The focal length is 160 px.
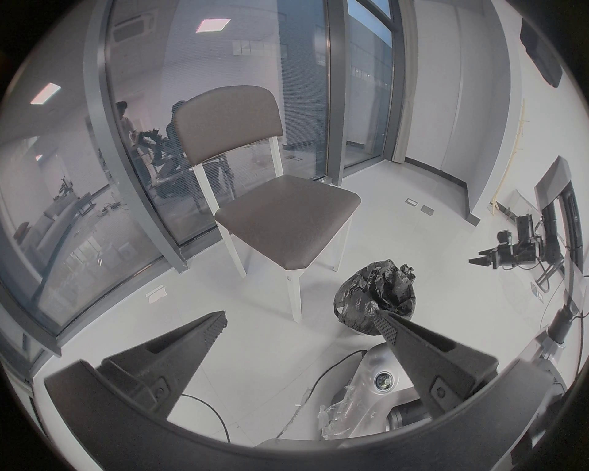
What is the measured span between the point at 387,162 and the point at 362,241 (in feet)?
6.314

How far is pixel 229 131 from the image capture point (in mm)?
412

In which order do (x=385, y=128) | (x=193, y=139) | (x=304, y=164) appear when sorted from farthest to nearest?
1. (x=385, y=128)
2. (x=304, y=164)
3. (x=193, y=139)

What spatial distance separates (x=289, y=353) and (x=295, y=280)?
1.244 feet

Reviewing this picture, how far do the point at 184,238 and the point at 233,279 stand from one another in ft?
1.486

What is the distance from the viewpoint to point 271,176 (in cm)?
113.2

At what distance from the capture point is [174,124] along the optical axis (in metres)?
0.300

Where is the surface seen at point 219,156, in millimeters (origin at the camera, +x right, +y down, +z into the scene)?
(-433, -468, 820)

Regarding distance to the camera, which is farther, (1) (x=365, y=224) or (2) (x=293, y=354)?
(1) (x=365, y=224)

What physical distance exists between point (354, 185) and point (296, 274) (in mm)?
1438

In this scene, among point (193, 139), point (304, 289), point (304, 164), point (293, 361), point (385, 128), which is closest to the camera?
point (193, 139)

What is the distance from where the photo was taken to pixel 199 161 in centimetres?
39.0

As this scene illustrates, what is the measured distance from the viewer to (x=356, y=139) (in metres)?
1.562

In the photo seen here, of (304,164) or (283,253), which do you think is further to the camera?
(304,164)

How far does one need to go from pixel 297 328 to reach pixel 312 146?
1.314m

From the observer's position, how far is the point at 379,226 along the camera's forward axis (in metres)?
1.056

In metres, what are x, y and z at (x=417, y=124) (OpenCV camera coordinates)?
(1.857, -1.673, 1.677)

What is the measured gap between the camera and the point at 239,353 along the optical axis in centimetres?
53.9

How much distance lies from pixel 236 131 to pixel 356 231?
0.903 meters

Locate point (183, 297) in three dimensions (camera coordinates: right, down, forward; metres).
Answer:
(-0.586, 0.322, 0.711)

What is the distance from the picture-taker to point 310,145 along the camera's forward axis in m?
1.219

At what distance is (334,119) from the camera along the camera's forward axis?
1.114 m

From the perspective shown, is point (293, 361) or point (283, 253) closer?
point (283, 253)
